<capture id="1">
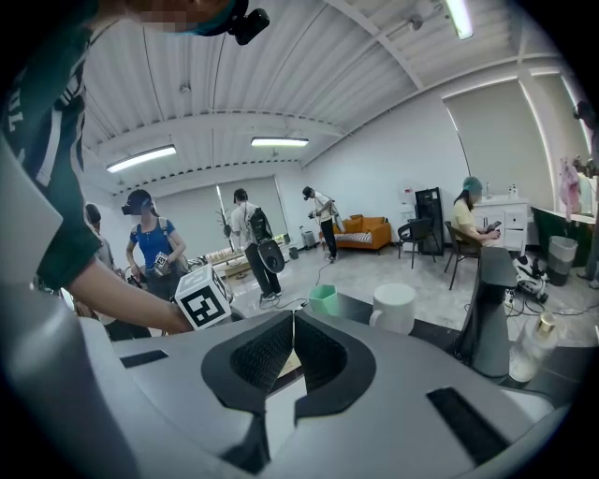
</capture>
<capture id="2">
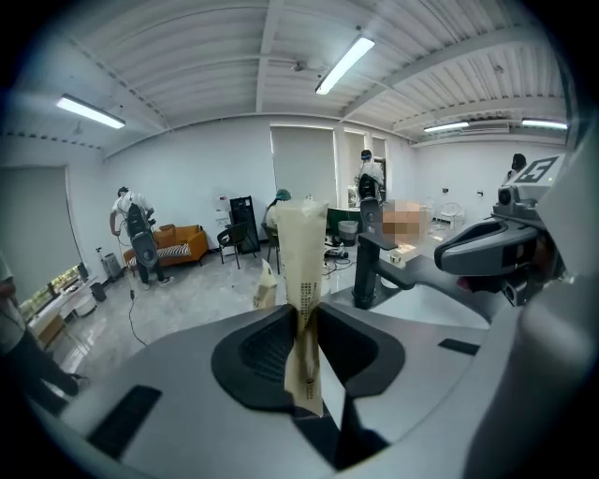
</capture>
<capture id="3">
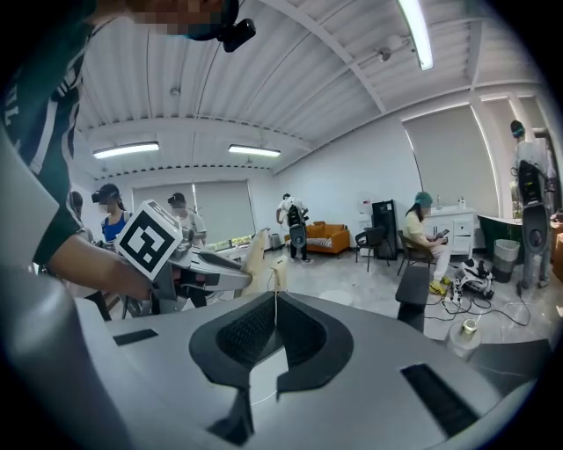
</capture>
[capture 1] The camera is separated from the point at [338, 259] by 2.77 meters.
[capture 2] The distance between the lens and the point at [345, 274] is 1.72 meters.
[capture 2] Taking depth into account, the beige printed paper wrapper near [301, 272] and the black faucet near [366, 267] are 0.29 meters apart.
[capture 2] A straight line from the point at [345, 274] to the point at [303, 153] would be 2.61 meters long.
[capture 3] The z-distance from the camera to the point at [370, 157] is 2.18 meters.
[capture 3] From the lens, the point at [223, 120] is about 1.79 meters away.
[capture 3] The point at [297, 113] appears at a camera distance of 1.94 meters.
